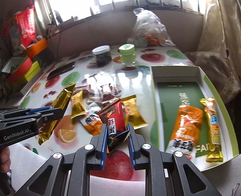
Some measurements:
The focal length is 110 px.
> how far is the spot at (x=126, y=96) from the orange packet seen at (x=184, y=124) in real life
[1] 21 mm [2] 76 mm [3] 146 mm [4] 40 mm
3
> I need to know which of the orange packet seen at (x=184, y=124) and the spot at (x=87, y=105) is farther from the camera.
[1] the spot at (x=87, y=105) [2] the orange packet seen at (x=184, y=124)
1
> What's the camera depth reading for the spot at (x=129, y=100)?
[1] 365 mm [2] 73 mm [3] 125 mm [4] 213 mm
4
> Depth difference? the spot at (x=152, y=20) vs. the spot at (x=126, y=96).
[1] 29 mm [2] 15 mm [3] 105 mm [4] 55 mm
3
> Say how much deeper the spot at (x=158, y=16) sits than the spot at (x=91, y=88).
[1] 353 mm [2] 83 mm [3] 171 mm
3
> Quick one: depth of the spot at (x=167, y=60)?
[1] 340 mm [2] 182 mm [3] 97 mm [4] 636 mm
1
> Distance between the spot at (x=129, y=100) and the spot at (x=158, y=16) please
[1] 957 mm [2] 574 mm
2
